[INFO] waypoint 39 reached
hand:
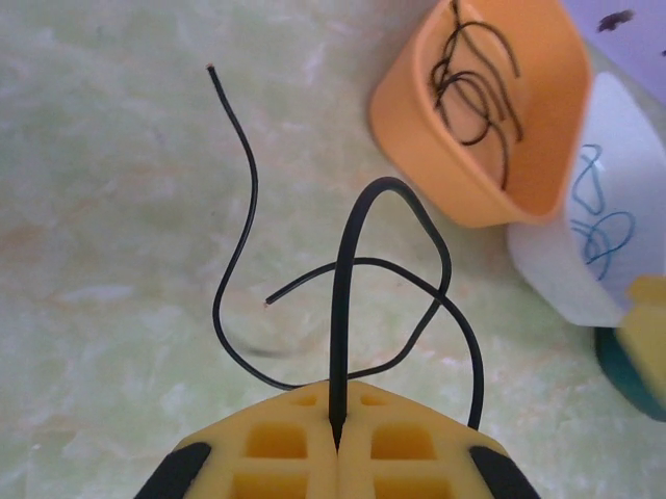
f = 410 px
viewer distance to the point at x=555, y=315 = 38.7 cm
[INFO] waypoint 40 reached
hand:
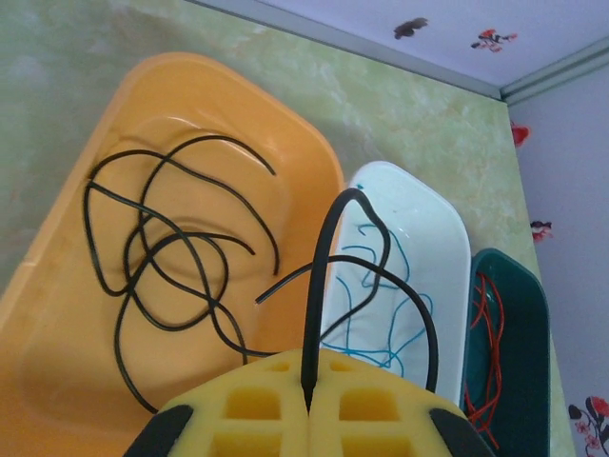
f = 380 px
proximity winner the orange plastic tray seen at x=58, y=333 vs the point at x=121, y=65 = the orange plastic tray seen at x=58, y=333
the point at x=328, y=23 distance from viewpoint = 41.8 cm
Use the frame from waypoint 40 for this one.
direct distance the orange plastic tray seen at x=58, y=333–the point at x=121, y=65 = 18.6 cm
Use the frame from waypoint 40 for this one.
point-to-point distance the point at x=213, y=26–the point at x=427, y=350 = 35.1 cm
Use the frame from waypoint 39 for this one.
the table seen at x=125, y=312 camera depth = 19.5 cm
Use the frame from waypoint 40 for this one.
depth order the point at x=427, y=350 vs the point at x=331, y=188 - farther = the point at x=427, y=350
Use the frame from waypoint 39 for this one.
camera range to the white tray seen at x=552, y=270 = 33.2 cm
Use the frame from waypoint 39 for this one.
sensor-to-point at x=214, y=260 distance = 22.4 cm
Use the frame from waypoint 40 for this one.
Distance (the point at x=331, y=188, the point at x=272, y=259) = 7.6 cm
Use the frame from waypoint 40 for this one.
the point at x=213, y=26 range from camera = 31.8 cm
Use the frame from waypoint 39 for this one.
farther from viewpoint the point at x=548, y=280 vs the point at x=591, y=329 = the point at x=591, y=329
